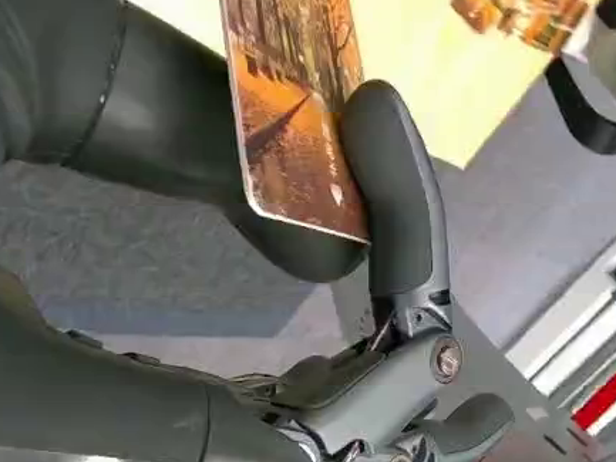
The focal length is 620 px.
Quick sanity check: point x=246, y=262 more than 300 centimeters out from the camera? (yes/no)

No

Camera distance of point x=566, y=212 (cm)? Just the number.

263.0

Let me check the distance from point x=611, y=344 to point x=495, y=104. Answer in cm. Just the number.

351.3

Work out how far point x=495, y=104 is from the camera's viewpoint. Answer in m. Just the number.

0.584

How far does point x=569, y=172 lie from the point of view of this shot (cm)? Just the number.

240.4

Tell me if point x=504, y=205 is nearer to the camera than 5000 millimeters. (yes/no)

Yes

